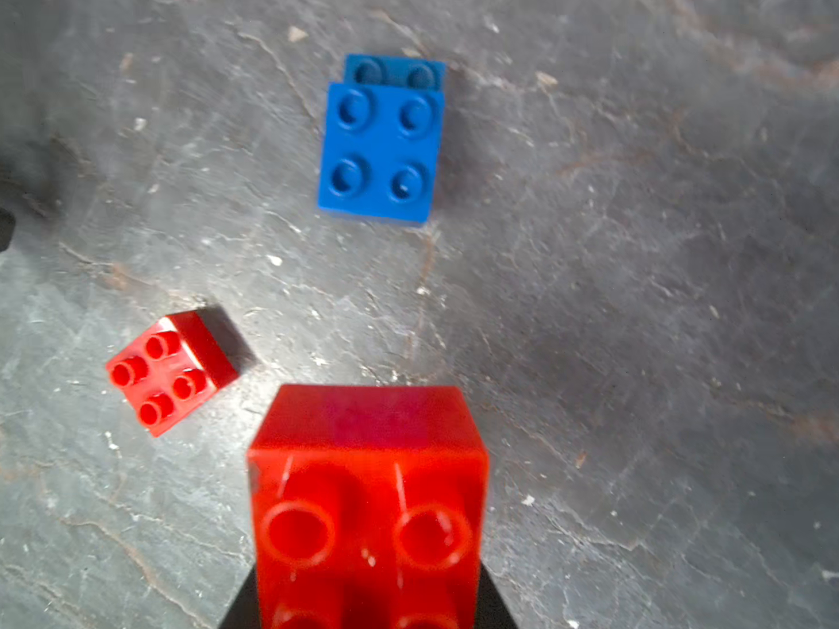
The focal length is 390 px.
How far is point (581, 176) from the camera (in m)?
0.136
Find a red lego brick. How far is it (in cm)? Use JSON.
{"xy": [365, 474], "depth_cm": 5.7}
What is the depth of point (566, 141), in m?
0.135
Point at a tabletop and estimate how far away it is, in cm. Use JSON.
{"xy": [655, 295], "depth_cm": 13.9}
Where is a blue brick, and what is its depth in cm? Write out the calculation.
Position in the image: (378, 151)
Edges: (324, 131), (440, 143)
Span in pixels = √((440 − 324)² + (143 − 131)²) = 117 px
True span ≈ 3.1 cm
Distance = focal length × true span / span in pixels = 390 × 3.1 / 117 = 10.3 cm
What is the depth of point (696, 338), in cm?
13.9
